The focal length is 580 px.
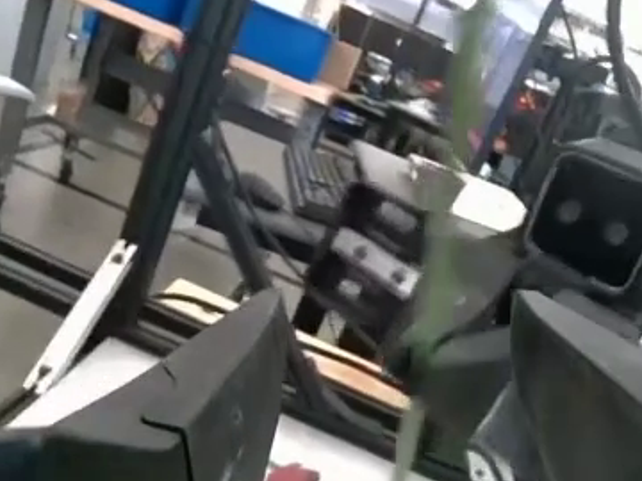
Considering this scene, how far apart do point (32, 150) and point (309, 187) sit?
2.495 meters

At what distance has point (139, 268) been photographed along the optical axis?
0.595 meters

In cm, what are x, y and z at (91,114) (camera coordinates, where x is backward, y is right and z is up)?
(-273.6, -107.6, 59.4)

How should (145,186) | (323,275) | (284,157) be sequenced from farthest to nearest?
(284,157)
(145,186)
(323,275)

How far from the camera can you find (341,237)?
0.229 meters

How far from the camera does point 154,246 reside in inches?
23.14

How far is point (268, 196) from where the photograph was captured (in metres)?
1.001

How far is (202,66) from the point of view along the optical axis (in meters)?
0.518

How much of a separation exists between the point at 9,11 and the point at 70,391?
2487mm

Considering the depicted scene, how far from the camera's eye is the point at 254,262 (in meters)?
0.570

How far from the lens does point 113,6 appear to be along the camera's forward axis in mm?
2113

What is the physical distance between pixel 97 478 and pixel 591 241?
0.194 metres

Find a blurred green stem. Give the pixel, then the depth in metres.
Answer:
(444, 255), 0.213 metres

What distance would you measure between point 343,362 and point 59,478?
698 millimetres

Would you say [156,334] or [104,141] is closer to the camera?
[156,334]

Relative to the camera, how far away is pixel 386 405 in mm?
663

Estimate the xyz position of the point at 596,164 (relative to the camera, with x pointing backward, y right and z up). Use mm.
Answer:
(-200, 99, 27)

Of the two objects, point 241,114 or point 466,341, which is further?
point 241,114
